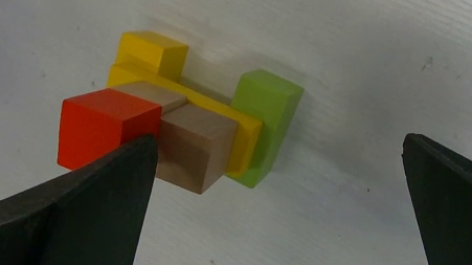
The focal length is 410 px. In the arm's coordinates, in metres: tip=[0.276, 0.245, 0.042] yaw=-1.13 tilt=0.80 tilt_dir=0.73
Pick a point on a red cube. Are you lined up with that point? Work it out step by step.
Red cube: pixel (105, 125)
Going straight down, the gripper lands at: (315, 108)
Offset right in the image ≈ -0.054 m
Offset up in the image ≈ 0.005 m (measured in the arm's xy plane; from this camera angle, the point appears below the landing spot)
Image right, in the arm's axes = (cos(yaw), sin(yaw)) = (cos(-1.13), sin(-1.13)) = (0.427, -0.904)
Image up, in the arm's axes = (-sin(yaw), cos(yaw)) = (0.904, 0.427)
Move = offset right · image right + offset up · image up = -0.054 · (0.427, -0.904) + 0.005 · (0.904, 0.427) = (-0.019, 0.051) m
Target = tip + move = (0.276, 0.245) + (-0.019, 0.051) = (0.257, 0.296) m
Length of the move = √((-0.019)² + 0.051²) = 0.054 m
Lined up (within 0.02 m)? 0.054 ≥ 0.02, so no
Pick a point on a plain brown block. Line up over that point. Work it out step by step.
Plain brown block: pixel (199, 146)
Going straight down, the gripper lands at: (315, 108)
Offset right in the image ≈ -0.032 m
Offset up in the image ≈ -0.006 m
Image right, in the arm's axes = (cos(yaw), sin(yaw)) = (cos(-1.13), sin(-1.13)) = (0.427, -0.904)
Image up, in the arm's axes = (-sin(yaw), cos(yaw)) = (0.904, 0.427)
Move = offset right · image right + offset up · image up = -0.032 · (0.427, -0.904) + (-0.006) · (0.904, 0.427) = (-0.019, 0.026) m
Target = tip + move = (0.276, 0.245) + (-0.019, 0.026) = (0.257, 0.271) m
Length of the move = √((-0.019)² + 0.026²) = 0.032 m
Lined up before moving (within 0.02 m)? 0.032 ≥ 0.02, so no
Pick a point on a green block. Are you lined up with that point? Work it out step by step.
Green block: pixel (270, 115)
Going straight down, the gripper lands at: (315, 108)
Offset right in the image ≈ -0.015 m
Offset up in the image ≈ 0.001 m
Image right, in the arm's axes = (cos(yaw), sin(yaw)) = (cos(-1.13), sin(-1.13)) = (0.427, -0.904)
Image up, in the arm's axes = (-sin(yaw), cos(yaw)) = (0.904, 0.427)
Move = offset right · image right + offset up · image up = -0.015 · (0.427, -0.904) + 0.001 · (0.904, 0.427) = (-0.006, 0.014) m
Target = tip + move = (0.276, 0.245) + (-0.006, 0.014) = (0.270, 0.259) m
Length of the move = √((-0.006)² + 0.014²) = 0.015 m
Lined up (within 0.02 m)? 0.015 < 0.02, so yes
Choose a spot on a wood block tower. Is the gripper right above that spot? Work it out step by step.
Wood block tower: pixel (188, 120)
Going straight down, the gripper lands at: (315, 108)
Offset right in the image ≈ -0.040 m
Offset up in the image ≈ 0.002 m
Image right, in the arm's axes = (cos(yaw), sin(yaw)) = (cos(-1.13), sin(-1.13)) = (0.427, -0.904)
Image up, in the arm's axes = (-sin(yaw), cos(yaw)) = (0.904, 0.427)
Move = offset right · image right + offset up · image up = -0.040 · (0.427, -0.904) + 0.002 · (0.904, 0.427) = (-0.015, 0.037) m
Target = tip + move = (0.276, 0.245) + (-0.015, 0.037) = (0.261, 0.282) m
Length of the move = √((-0.015)² + 0.037²) = 0.040 m
Lined up (within 0.02 m)? 0.040 ≥ 0.02, so no
